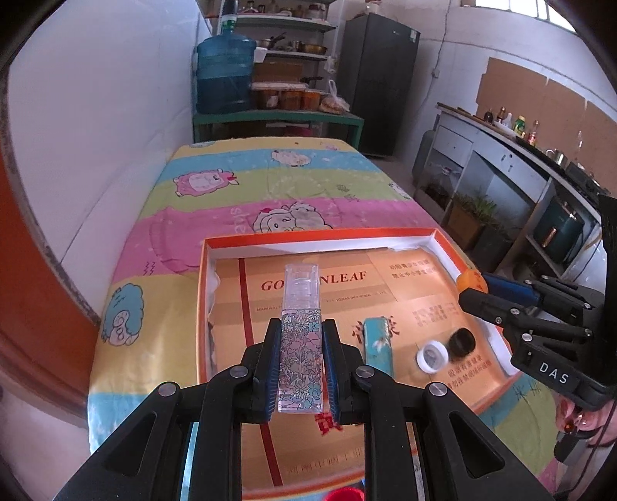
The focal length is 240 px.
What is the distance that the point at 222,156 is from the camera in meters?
0.477

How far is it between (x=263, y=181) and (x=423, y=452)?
16.37 inches

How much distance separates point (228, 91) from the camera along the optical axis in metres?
0.809

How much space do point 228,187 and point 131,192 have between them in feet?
0.537

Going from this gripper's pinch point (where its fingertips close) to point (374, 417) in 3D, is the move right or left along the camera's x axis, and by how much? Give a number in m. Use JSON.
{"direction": "right", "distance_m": 0.019}

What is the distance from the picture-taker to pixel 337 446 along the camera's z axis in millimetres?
135

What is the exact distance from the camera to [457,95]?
4.351 feet

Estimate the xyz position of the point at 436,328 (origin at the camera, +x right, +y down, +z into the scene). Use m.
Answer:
(0.138, 0.067, 0.214)

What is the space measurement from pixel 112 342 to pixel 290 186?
34.7cm

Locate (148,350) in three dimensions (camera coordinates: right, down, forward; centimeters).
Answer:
(-13.6, 7.5, 16.5)

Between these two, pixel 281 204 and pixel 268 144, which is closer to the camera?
pixel 281 204

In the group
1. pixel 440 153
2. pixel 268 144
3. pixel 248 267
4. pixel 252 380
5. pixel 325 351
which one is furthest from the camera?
pixel 440 153

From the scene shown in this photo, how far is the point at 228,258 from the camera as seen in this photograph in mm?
248

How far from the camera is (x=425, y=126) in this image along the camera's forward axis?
5.860 ft

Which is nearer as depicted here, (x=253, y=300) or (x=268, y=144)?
(x=253, y=300)

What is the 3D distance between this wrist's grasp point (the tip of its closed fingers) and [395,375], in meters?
0.110

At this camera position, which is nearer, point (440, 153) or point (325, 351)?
point (325, 351)

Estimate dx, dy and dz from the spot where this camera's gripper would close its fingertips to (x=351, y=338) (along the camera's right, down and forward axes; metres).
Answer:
(0.042, 0.031, 0.067)

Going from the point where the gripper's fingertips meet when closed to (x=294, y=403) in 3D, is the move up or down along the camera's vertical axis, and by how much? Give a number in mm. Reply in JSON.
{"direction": "down", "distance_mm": 25}

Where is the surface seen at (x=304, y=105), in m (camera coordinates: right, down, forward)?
(0.004, -0.771, 0.976)

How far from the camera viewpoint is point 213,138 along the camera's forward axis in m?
1.489

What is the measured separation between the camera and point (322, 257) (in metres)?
0.270

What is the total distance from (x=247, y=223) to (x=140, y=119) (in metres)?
0.293

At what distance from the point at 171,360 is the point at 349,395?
0.533 ft

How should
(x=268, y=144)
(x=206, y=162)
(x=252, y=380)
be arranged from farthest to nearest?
(x=268, y=144) → (x=206, y=162) → (x=252, y=380)

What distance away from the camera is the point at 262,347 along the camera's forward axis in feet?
0.295

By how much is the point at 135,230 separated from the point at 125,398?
0.234m
